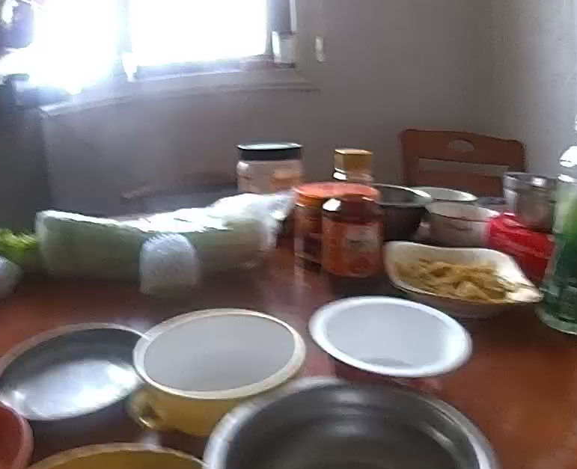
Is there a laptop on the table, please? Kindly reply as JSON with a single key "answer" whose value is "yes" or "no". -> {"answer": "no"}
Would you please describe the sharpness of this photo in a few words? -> Soft and somewhat blurry
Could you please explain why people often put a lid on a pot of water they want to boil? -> A lid traps heat, so the water boils faster and uses less energy.
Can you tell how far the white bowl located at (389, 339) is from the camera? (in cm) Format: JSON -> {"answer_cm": 35}
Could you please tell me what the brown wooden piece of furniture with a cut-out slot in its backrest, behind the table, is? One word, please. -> Chair
